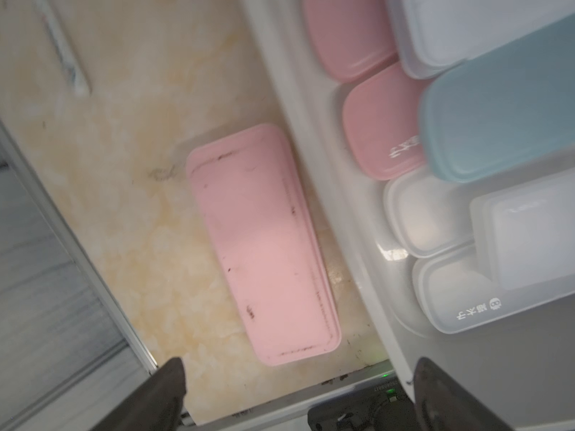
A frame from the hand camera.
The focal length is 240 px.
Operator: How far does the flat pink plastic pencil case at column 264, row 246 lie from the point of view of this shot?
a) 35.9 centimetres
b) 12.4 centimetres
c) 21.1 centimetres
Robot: c
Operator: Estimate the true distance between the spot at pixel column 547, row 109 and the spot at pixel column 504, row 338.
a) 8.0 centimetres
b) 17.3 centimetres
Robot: b
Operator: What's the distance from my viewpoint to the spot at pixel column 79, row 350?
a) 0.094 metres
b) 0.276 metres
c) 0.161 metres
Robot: b
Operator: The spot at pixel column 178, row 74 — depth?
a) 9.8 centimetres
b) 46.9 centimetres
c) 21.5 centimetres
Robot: c
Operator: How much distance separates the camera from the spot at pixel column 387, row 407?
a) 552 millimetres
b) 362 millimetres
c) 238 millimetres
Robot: c
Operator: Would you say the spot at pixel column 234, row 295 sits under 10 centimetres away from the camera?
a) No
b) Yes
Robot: a
